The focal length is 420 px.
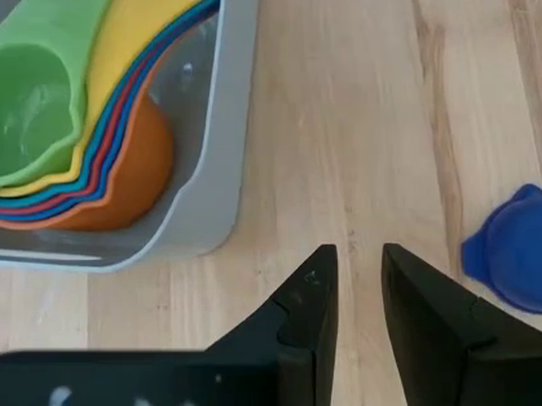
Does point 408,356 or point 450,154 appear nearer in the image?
point 408,356

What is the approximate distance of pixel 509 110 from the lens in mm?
188

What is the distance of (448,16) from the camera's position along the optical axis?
0.666 ft

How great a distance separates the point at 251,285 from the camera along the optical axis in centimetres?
20.9

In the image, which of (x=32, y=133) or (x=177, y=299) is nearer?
(x=32, y=133)

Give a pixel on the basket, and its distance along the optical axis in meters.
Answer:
[221, 127], 0.181 meters

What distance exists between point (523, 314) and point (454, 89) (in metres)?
0.110

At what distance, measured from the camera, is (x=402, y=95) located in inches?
8.00

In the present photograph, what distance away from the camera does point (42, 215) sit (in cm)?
17.6

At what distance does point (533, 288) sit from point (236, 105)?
0.154m

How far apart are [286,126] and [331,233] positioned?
61mm

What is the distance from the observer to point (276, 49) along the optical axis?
0.226 metres

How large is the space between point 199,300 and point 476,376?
17.6 centimetres

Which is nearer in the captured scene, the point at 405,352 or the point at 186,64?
the point at 405,352

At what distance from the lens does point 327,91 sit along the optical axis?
214 millimetres

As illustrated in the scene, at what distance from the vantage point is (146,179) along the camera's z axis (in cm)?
20.6

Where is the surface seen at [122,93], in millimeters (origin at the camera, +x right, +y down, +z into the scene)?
(-57, -43, 170)

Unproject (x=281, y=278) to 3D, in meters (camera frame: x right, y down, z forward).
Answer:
(0.006, 0.037, 0.206)
